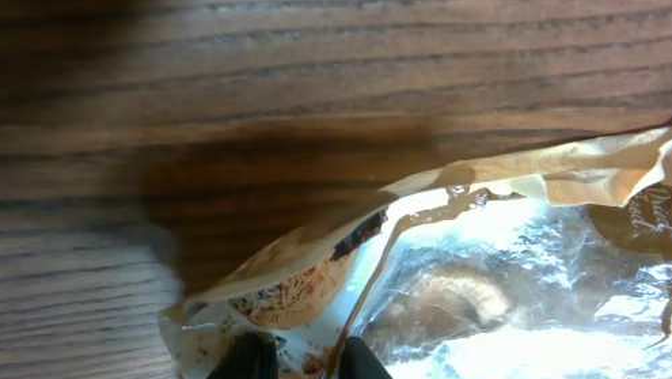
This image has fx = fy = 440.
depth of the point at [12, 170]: 66 mm
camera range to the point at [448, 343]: 113 mm
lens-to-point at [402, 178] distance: 99 mm
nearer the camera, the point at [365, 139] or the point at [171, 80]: The point at [171, 80]
